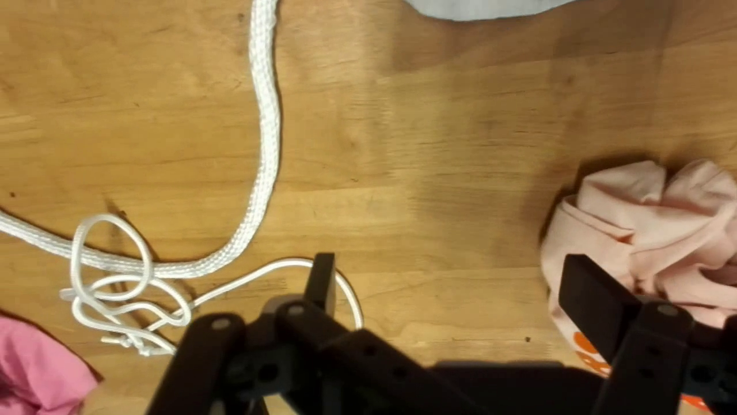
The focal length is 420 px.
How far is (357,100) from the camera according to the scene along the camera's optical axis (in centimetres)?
27.7

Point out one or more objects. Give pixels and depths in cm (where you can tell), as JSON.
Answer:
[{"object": "crumpled peach shirt", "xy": [650, 225], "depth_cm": 25.8}, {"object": "thick white rope", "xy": [268, 133]}]

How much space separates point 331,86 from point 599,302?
204mm

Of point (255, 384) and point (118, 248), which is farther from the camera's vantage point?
point (118, 248)

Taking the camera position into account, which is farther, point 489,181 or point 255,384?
point 489,181

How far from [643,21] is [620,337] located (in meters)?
0.200

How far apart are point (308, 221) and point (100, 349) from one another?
278 millimetres

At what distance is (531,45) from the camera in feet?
0.823

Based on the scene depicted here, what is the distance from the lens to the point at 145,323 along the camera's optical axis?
1.308 ft

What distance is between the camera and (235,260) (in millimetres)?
353

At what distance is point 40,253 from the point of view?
0.371 metres

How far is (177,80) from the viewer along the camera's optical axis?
0.930ft

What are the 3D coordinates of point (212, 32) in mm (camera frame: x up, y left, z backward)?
(112, 100, -267)

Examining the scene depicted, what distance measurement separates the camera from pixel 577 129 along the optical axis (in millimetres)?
271

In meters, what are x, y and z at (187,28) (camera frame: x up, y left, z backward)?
(0.115, 0.115, -0.267)

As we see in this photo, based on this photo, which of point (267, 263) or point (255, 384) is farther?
point (267, 263)

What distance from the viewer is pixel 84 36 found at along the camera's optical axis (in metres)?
0.276

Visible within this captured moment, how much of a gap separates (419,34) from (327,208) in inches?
5.41
